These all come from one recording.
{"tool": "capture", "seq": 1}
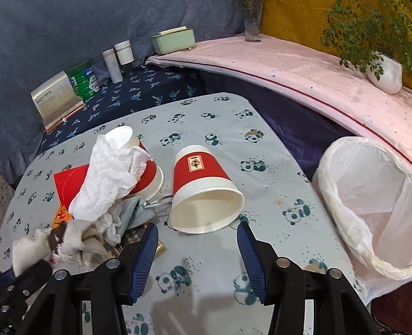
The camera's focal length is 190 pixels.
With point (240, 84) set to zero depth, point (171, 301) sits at -50 cm.
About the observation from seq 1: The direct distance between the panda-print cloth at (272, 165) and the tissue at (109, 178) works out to 21 cm.
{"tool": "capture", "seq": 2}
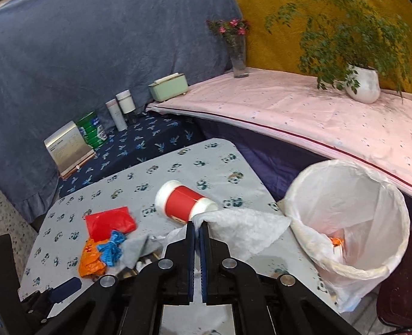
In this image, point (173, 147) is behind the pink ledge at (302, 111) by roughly 37 cm.
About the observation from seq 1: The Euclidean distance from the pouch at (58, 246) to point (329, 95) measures 48 cm.
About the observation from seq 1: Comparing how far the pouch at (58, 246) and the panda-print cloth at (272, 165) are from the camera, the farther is the panda-print cloth.
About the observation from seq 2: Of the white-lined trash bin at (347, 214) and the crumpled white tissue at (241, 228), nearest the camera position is the crumpled white tissue.
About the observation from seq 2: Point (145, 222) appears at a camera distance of 34 cm.
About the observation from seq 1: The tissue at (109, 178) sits 18 cm from the camera.
